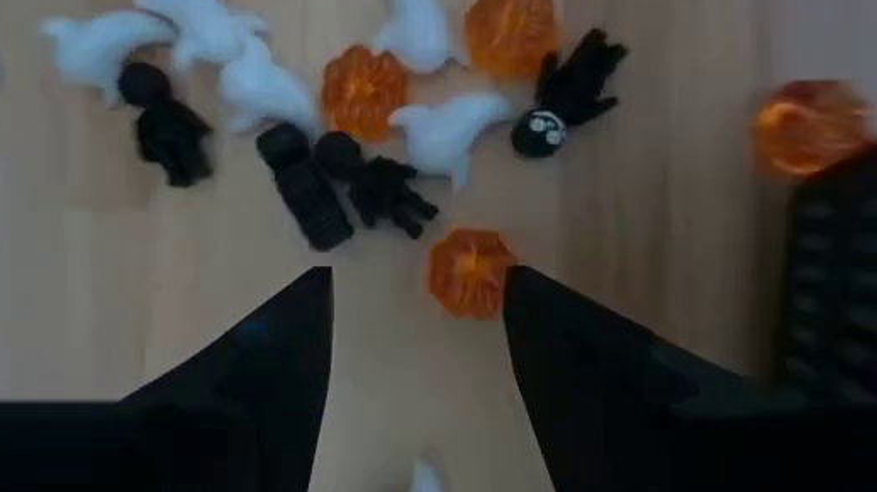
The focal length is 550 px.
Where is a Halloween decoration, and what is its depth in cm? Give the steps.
Position in the image: (363, 94)
Edge pixels: (345, 131), (379, 55)
Size in pixels = √((379 − 345)² + (131 − 55)²) = 83 px
Real size ≈ 2.1 cm
Depth = focal length × real size / size in pixels = 550 × 2.1 / 83 = 13.9 cm
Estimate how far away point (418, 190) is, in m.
0.143
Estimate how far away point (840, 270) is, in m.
0.109
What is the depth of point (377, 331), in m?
0.144
